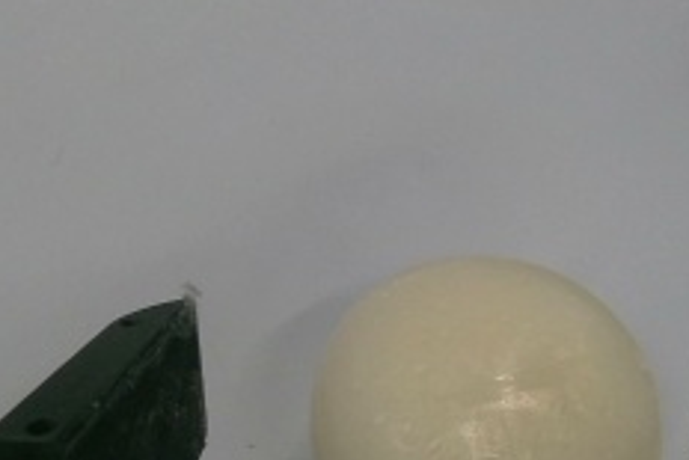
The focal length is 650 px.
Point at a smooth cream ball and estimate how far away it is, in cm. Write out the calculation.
Pixel: (488, 428)
Edges: (313, 431), (657, 431)
Apparent size = 657 - 313 = 344 px
True size: about 6.2 cm
Depth = focal length * true size / apparent size = 650 * 6.2 / 344 = 11.7 cm
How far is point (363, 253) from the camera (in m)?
0.176
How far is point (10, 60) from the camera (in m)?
0.219
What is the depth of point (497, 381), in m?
0.116
